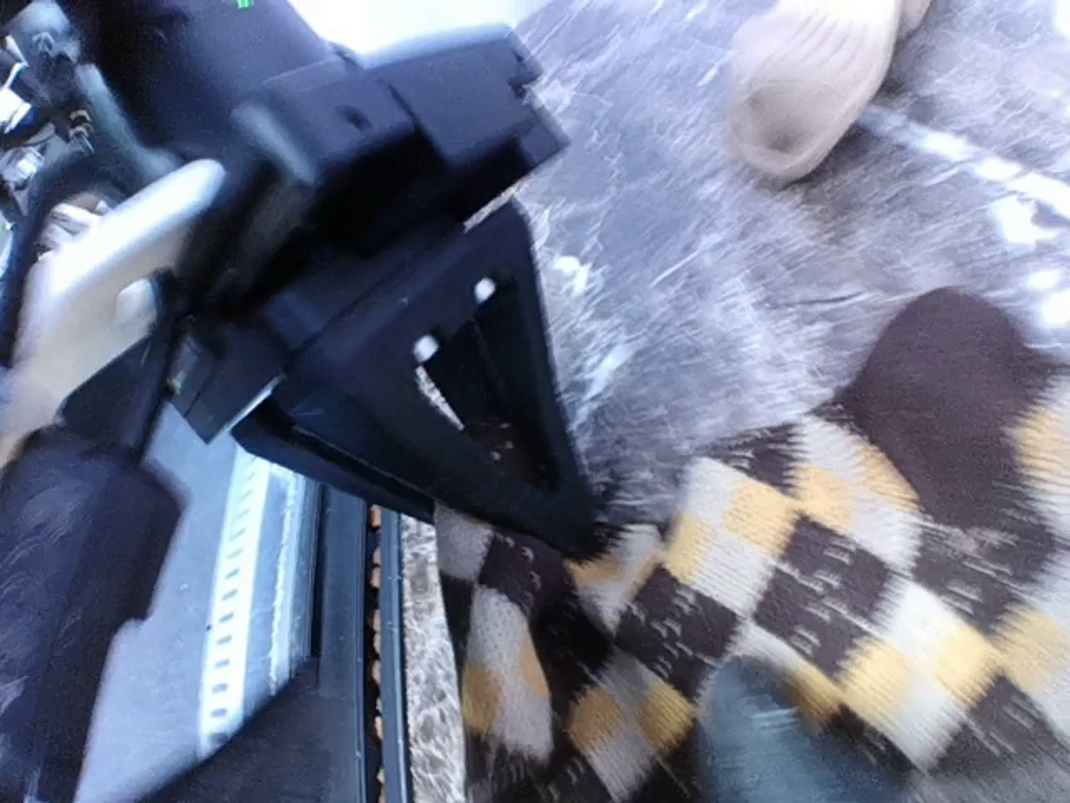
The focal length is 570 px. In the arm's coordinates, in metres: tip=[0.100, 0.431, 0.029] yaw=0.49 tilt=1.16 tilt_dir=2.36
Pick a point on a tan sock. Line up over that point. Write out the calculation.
Tan sock: at (811, 59)
Going straight down, the gripper lands at: (573, 701)
Offset right in the picture ≈ 0.105 m
Offset up in the picture ≈ 0.147 m
Picture right, in the arm's axes = (cos(yaw), sin(yaw)) = (cos(0.49), sin(0.49)) = (0.882, 0.471)
Picture up, in the arm's axes = (-sin(yaw), cos(yaw)) = (-0.471, 0.882)
Move = offset right * picture right + offset up * picture up = 0.105 * (0.882, 0.471) + 0.147 * (-0.471, 0.882) = (0.023, 0.179) m
Target = tip + move = (0.100, 0.431) + (0.023, 0.179) = (0.123, 0.610) m
Length of the move = sqrt(0.023^2 + 0.179^2) = 0.180 m
Already lined up (within 0.02 m)? 0.180 >= 0.02, so no
